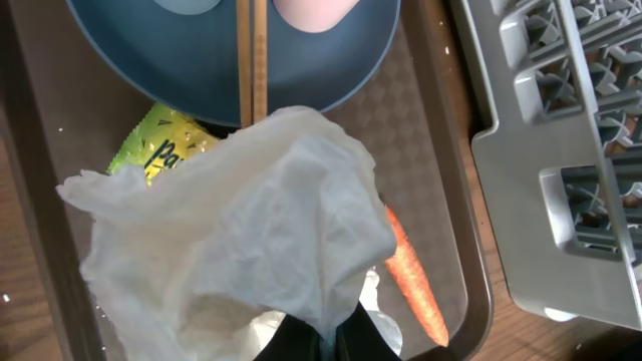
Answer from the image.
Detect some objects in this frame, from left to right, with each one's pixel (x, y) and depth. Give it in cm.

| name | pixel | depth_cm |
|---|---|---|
| brown baking tray | [64, 111] | 21.0 |
| yellow green snack packet | [166, 136] | 20.9 |
| blue bowl | [189, 64] | 22.6 |
| wooden chopsticks | [253, 82] | 18.6 |
| orange carrot | [405, 267] | 23.9 |
| gray plastic dish rack | [558, 83] | 21.5 |

